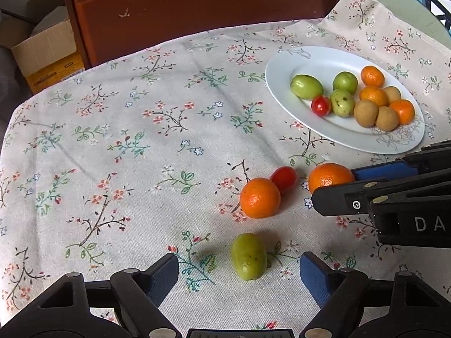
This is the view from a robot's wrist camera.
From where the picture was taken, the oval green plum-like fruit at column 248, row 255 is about 16 centimeters away.
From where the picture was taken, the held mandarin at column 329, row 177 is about 17 centimeters away.
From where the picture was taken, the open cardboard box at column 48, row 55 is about 33 centimeters away.
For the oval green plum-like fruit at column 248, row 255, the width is 2 centimeters.
